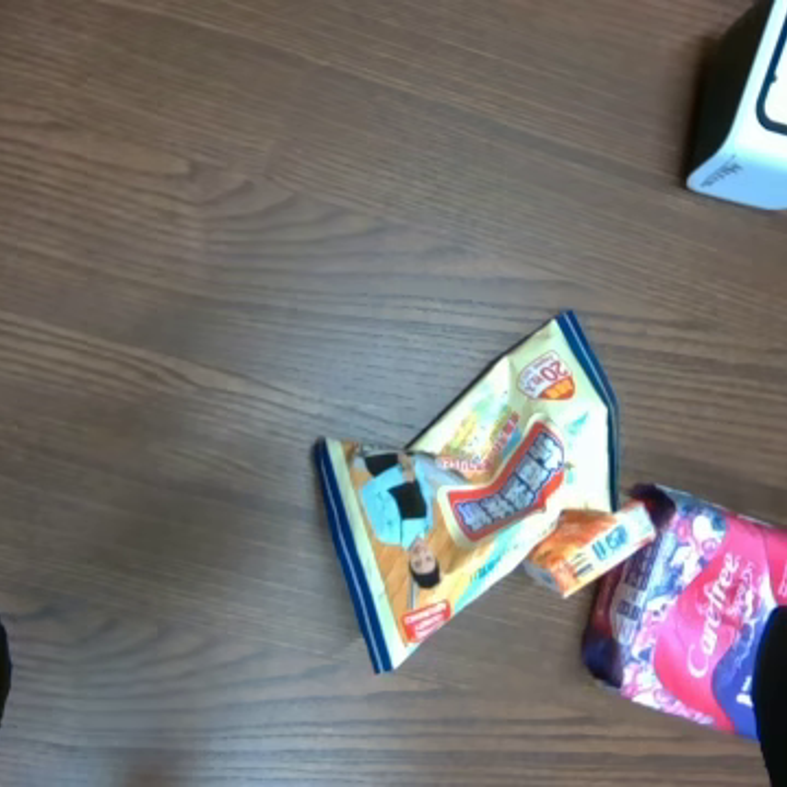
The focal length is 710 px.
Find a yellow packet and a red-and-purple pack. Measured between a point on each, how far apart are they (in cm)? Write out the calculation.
Yellow packet: at (442, 506), depth ~ 42.0 cm
Red-and-purple pack: at (696, 593), depth ~ 43.7 cm
Offset in the image plane ~ 16.9 cm
Depth offset = 43.7 - 42.0 = 1.7 cm
Distance = sqrt(offset in the image plane**2 + depth offset**2) = sqrt(16.9**2 + 1.7**2) = 17.0 cm
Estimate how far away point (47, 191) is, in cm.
43.3
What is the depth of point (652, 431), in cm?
49.5
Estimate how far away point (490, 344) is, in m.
0.477
